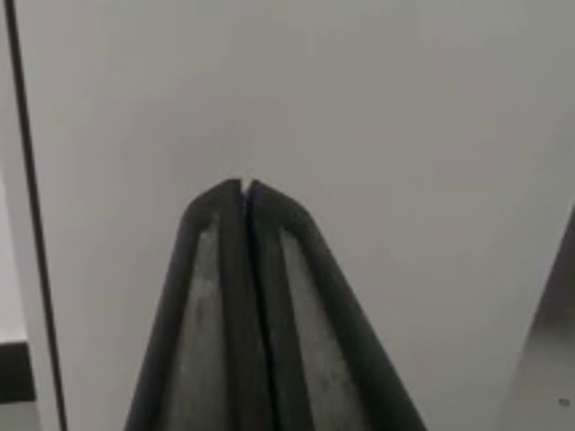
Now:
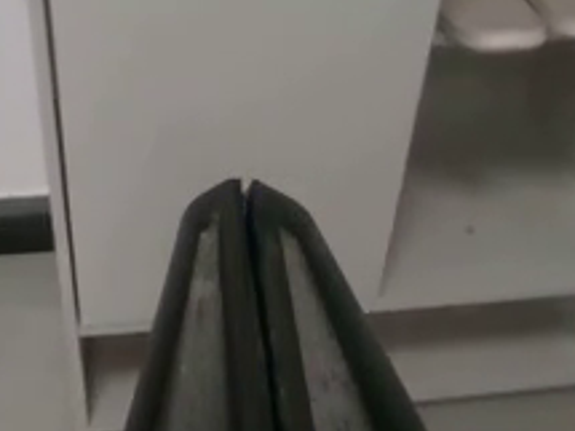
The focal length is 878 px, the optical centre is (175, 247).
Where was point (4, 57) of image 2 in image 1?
out of view
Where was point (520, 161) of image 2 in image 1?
out of view
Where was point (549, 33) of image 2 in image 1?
out of view
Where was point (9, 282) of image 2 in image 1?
out of view
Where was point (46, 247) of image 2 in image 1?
[37, 395]
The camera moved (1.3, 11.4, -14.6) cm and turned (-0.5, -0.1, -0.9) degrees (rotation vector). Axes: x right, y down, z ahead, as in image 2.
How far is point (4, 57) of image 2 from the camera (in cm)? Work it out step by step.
Match in image 1: out of view, so can't triangulate
Depth by eye: about 74.6 cm
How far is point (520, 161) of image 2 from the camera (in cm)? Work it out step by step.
Match in image 1: out of view, so can't triangulate
Depth by eye: about 79.0 cm
